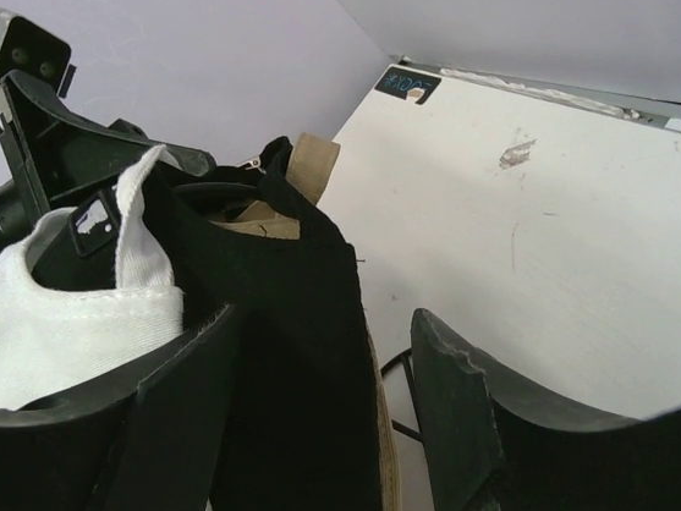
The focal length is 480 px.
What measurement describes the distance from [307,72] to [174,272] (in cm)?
50.3

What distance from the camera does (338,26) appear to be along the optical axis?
589 millimetres

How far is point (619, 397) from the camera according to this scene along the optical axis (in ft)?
0.829

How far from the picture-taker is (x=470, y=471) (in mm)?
81

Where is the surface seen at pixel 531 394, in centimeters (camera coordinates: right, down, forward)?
(3.3, 2.4, 8.2)

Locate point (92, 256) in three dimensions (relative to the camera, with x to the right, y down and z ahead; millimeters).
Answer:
(-81, 0, 156)

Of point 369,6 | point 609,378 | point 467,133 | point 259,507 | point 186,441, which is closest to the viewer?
point 186,441

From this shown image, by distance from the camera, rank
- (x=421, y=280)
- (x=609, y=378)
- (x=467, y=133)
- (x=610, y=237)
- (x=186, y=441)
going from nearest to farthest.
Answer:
(x=186, y=441)
(x=609, y=378)
(x=610, y=237)
(x=421, y=280)
(x=467, y=133)

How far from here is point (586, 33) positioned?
334 millimetres

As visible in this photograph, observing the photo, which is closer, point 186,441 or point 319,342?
point 186,441

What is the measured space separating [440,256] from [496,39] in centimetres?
19.9

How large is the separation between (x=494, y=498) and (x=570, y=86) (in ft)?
1.328

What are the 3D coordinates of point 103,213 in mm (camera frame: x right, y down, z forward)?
(-80, -14, 163)

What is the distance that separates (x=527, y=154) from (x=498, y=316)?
137 millimetres

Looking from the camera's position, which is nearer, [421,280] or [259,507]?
[259,507]

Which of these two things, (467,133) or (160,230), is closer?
(160,230)

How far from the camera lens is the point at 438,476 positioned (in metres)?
0.106

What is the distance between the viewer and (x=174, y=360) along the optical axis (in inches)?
3.86

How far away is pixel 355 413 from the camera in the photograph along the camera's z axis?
0.156 m

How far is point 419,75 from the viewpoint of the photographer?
21.11 inches

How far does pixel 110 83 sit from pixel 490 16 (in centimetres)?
39.2

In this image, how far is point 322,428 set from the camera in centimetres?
15.4

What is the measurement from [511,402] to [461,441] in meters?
0.015
